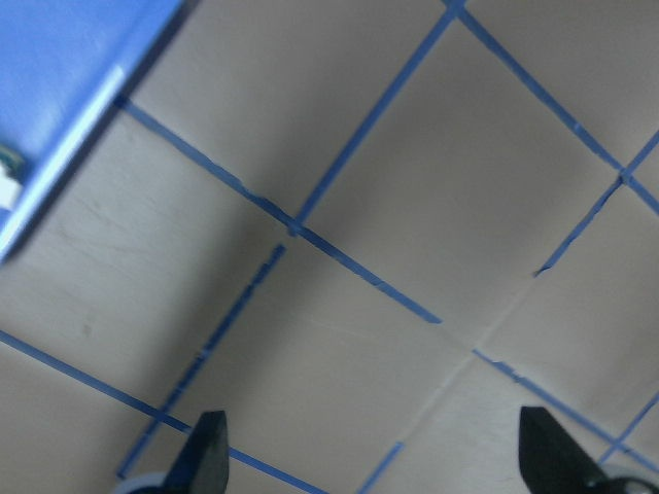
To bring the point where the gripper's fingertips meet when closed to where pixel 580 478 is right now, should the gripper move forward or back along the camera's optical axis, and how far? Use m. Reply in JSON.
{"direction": "back", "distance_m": 0.051}

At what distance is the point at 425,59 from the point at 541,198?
0.183m

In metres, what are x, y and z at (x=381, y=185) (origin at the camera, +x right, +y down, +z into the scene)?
(0.047, -0.060, 0.453)

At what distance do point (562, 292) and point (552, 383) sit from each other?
112mm

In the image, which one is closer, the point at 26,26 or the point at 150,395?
the point at 26,26

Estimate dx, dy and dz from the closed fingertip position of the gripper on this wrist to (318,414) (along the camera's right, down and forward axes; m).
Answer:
(-0.027, 0.120, 0.352)

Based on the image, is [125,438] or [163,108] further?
[125,438]

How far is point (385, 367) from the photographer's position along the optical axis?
1.670 ft

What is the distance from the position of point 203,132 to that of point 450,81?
227 millimetres

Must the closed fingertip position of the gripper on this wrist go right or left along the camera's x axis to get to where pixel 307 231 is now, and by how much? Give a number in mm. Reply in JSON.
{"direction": "left", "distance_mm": 36}

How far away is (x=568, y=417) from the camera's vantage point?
56.8 centimetres

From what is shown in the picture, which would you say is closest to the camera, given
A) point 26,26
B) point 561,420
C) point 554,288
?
point 26,26

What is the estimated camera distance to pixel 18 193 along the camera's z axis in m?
0.378

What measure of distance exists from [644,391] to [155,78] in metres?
0.636

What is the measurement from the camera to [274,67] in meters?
0.409

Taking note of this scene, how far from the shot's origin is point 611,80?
1.508 feet

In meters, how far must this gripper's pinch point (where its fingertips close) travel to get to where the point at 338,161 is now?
0.312

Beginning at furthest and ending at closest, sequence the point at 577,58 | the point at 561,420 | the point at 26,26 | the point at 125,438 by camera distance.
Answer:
the point at 561,420 → the point at 125,438 → the point at 577,58 → the point at 26,26

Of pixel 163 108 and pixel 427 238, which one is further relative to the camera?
pixel 427 238

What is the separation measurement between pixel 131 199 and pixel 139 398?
201 millimetres

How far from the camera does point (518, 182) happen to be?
1.556 feet

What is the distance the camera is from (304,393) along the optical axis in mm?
502

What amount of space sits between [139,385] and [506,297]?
38.6 cm

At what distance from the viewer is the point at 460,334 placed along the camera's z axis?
51.2 centimetres

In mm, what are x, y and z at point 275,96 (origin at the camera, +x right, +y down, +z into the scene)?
(-50, -133, 416)

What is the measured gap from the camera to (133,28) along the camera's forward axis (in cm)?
36.2

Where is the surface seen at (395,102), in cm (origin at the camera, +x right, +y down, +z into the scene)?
(5.8, -13.3, 43.4)
